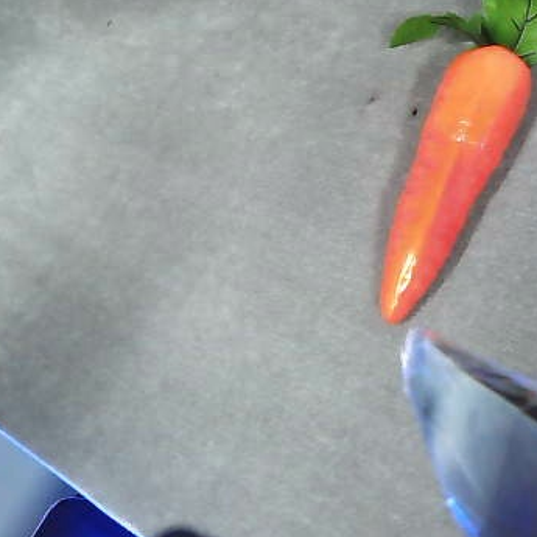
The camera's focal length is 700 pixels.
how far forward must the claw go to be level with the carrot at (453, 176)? 19.7 cm
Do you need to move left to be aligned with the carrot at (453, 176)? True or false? false
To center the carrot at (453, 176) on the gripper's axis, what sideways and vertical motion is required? 13.3 cm to the right, 3.0 cm down
